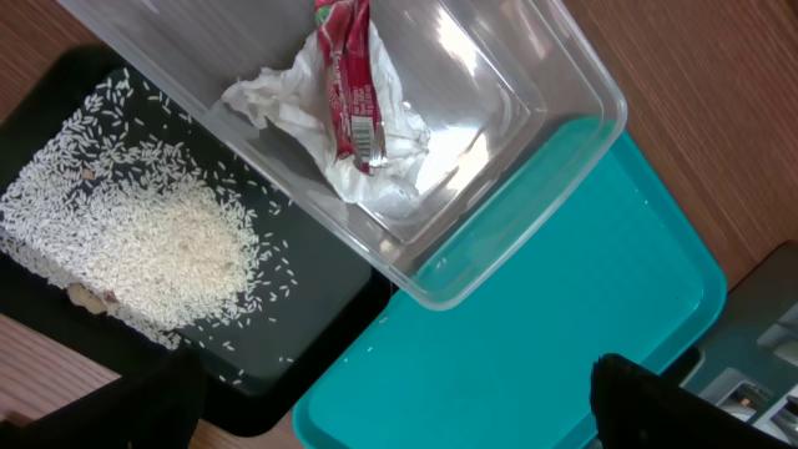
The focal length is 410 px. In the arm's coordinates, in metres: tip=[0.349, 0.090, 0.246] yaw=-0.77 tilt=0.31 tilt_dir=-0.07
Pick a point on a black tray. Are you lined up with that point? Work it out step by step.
Black tray: at (247, 405)
Going straight down, the gripper lands at: (330, 195)
Error right in the image ~ -0.080 m
Error up in the image ~ -0.192 m
Image right, in the arm's axes = (cos(yaw), sin(yaw)) = (cos(-0.77), sin(-0.77)) = (0.718, -0.696)
Image up, in the arm's axes = (-sin(yaw), cos(yaw)) = (0.696, 0.718)
Move = error right * image right + error up * image up = -0.080 * (0.718, -0.696) + (-0.192) * (0.696, 0.718) = (-0.191, -0.082) m
New position = tip + move = (0.349, 0.090) + (-0.191, -0.082) = (0.158, 0.008) m
Distance to move = sqrt((-0.191)**2 + (-0.082)**2) = 0.208 m
Lined up (within 0.02 m)? 0.208 >= 0.02, so no
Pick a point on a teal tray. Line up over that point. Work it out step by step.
Teal tray: at (466, 376)
Going straight down, the gripper lands at: (330, 195)
Error right in the image ~ 0.131 m
Error up in the image ~ -0.196 m
Image right, in the arm's axes = (cos(yaw), sin(yaw)) = (cos(-0.77), sin(-0.77)) = (0.718, -0.696)
Image up, in the arm's axes = (-sin(yaw), cos(yaw)) = (0.696, 0.718)
Move = error right * image right + error up * image up = 0.131 * (0.718, -0.696) + (-0.196) * (0.696, 0.718) = (-0.042, -0.232) m
New position = tip + move = (0.349, 0.090) + (-0.042, -0.232) = (0.307, -0.142) m
Distance to move = sqrt((-0.042)**2 + (-0.232)**2) = 0.236 m
Lined up before the move (within 0.02 m)? 0.236 >= 0.02, so no
